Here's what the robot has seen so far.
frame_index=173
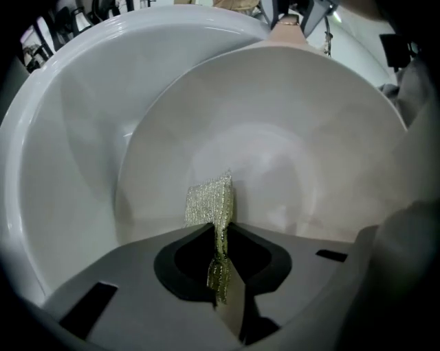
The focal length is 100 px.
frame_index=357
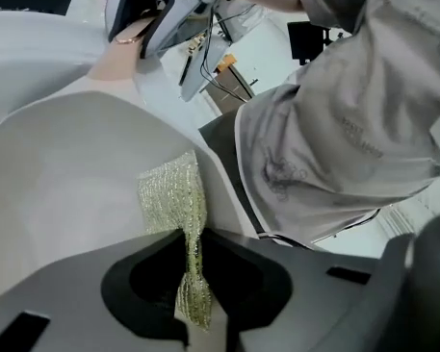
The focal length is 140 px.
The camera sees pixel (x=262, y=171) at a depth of 29.5cm.
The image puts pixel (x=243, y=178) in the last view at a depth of 32.0cm.
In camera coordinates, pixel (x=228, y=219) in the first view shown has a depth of 9.9cm.
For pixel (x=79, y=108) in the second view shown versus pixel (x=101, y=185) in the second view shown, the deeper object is pixel (x=101, y=185) in the second view shown.
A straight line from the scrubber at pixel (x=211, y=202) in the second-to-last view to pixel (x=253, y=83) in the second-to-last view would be 15.7cm long.
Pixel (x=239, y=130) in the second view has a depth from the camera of 32.6cm.
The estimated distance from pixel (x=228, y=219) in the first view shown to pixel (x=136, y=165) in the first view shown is 13.6cm.
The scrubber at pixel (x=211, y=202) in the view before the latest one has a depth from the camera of 11.0cm.
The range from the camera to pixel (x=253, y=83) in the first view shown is 10.4cm.
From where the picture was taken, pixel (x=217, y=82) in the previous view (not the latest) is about 11.1cm away.
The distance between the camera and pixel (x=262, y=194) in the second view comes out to 29.8cm.
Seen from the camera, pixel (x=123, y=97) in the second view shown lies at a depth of 9.2cm.
